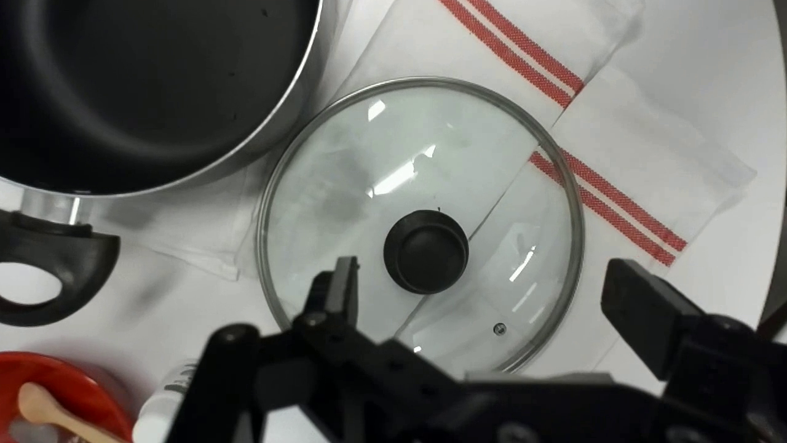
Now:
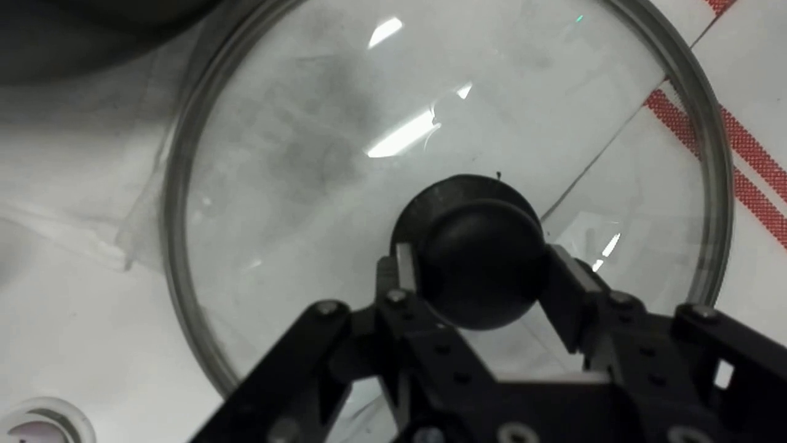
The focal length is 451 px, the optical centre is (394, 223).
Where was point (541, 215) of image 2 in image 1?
[471, 230]
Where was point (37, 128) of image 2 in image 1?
[186, 204]
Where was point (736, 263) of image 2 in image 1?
[597, 249]
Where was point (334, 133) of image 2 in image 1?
[349, 193]
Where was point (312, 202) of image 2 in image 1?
[339, 232]
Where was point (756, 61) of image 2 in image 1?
[592, 130]
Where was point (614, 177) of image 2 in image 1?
[515, 204]
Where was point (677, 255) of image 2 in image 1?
[559, 247]
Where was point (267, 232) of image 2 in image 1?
[315, 251]
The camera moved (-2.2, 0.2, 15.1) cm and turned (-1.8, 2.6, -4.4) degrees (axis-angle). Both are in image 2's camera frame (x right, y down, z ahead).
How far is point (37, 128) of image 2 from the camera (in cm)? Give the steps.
Same point in image 1: (186, 204)
Lens distortion: small
Corrected for the turn = (186, 204) rotated by (1.8, -2.6, 4.4) degrees = (163, 172)
Shift in x = 163 - 37 = 126 px
Pixels from centre = 163 - 394 = -231 px
Depth = (focal length · move right - pixels from centre · move ahead) / shift = (451 · (-2.2) - (-231) · 15.1) / 126 = (-992.2 - (-3488.1)) / 126 = 2495.9 / 126 = 19.8 cm
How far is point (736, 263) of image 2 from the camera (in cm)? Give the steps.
Same point in image 1: (597, 249)
Lens distortion: small
Corrected for the turn = (597, 249) rotated by (1.8, -2.6, 4.4) degrees = (571, 249)
Shift in x = 571 - 736 = -165 px
Pixels from centre = 571 - 394 = 177 px
Depth = (focal length · move right - pixels from centre · move ahead) / shift = (451 · (-2.2) - 177 · 15.1) / (-165) = (-992.2 - 2672.7) / (-165) = -3664.9 / (-165) = 22.2 cm
